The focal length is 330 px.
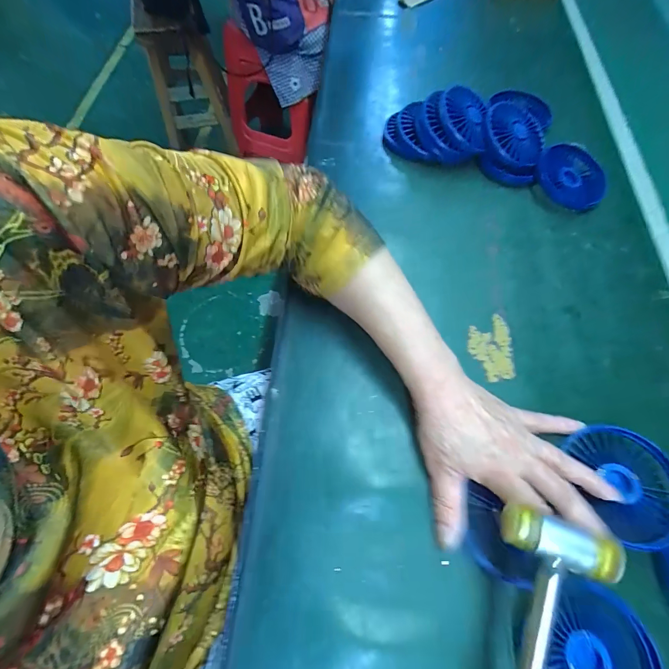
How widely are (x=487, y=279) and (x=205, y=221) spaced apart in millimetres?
285

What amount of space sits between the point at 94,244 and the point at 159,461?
0.143 m

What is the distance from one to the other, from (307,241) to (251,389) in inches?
11.10

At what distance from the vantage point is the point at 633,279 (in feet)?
1.172

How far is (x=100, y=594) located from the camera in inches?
7.99

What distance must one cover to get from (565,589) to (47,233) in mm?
380

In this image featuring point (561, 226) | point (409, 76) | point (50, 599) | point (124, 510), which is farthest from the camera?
point (409, 76)

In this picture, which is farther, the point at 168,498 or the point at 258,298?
the point at 258,298

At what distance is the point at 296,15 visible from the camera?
76.3 centimetres

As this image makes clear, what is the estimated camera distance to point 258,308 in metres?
1.128

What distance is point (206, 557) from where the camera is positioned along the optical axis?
0.298 meters

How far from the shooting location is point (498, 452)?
0.245 meters

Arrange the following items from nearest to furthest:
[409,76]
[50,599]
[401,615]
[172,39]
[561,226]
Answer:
[50,599]
[401,615]
[561,226]
[409,76]
[172,39]

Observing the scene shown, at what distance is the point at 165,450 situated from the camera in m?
0.221

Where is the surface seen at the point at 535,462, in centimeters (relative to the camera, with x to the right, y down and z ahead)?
(14.9, 9.5, 24.6)

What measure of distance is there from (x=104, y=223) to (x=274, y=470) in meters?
0.209

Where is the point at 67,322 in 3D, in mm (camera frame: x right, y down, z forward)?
(-132, -6, 164)

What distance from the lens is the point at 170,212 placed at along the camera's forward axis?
0.192 metres

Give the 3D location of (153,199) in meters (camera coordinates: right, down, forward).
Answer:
(-0.100, -0.075, 0.183)

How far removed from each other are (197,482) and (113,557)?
62mm

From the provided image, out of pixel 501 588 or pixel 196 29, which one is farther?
pixel 196 29

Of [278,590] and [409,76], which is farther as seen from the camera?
[409,76]

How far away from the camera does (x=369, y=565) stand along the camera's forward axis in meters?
0.249
